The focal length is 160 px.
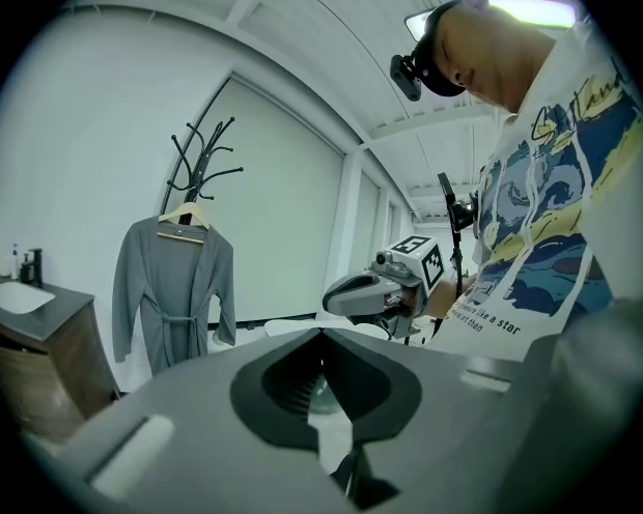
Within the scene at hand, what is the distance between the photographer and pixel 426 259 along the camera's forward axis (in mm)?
190

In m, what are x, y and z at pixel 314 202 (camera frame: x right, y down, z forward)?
(-0.067, -0.541, 1.500)

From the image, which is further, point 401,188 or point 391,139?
point 401,188

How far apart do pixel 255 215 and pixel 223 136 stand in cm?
65.0

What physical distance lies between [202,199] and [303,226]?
0.855 meters

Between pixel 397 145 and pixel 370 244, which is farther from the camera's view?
pixel 370 244

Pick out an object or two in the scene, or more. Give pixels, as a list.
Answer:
- robe (170,302)

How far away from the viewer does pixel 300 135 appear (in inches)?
50.21

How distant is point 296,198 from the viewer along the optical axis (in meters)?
1.349

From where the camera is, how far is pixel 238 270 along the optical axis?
1073 millimetres

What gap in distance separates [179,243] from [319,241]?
4.090 feet

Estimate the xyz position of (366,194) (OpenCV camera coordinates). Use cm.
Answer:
(63.8, -88.7, 207.3)

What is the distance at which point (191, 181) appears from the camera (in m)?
0.525

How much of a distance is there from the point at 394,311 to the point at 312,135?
5.872 feet

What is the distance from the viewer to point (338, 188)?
1.714 m

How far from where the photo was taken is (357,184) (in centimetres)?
168.8

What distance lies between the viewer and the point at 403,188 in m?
2.315

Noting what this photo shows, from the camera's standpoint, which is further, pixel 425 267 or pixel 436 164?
pixel 436 164
